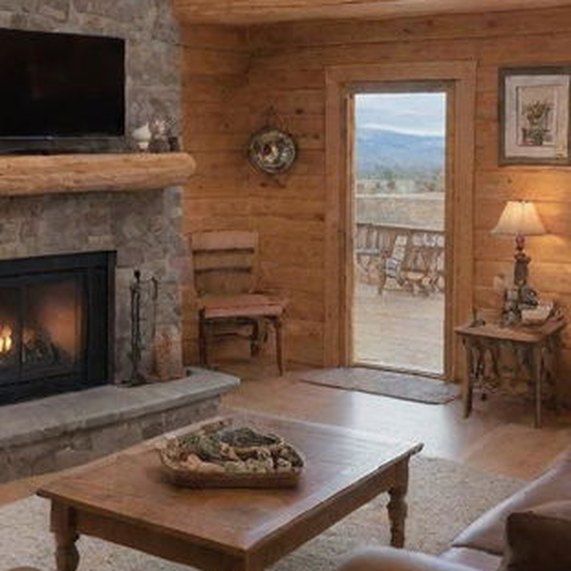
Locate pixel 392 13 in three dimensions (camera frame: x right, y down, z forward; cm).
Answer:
(64, -163, 643)

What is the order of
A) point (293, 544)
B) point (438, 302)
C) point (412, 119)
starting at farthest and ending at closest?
point (438, 302) → point (412, 119) → point (293, 544)

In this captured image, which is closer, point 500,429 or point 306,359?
point 500,429

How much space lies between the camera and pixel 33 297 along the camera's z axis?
6056mm

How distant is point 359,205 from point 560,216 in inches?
122

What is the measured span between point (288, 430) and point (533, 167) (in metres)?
3.15

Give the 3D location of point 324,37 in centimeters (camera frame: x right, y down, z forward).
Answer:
(28, -173, 749)

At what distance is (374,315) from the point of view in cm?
929

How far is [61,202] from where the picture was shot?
238 inches

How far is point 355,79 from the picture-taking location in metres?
7.39

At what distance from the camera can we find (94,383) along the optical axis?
20.9ft

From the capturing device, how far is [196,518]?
3.38 metres

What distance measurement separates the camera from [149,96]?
6.52 metres

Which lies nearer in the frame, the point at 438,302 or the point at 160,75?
the point at 160,75

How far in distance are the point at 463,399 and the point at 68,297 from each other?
243 centimetres

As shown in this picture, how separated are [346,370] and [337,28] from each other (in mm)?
2386

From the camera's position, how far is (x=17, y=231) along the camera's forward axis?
19.2ft

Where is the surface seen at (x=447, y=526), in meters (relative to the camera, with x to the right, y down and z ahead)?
(0.69, 1.02, 4.68)

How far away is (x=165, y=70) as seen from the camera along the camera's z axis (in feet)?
21.7

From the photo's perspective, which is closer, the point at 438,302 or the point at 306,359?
the point at 306,359

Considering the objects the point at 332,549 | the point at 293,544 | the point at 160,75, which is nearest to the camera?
the point at 293,544

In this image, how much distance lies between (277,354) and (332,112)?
68.0 inches

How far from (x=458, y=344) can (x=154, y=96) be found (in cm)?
261
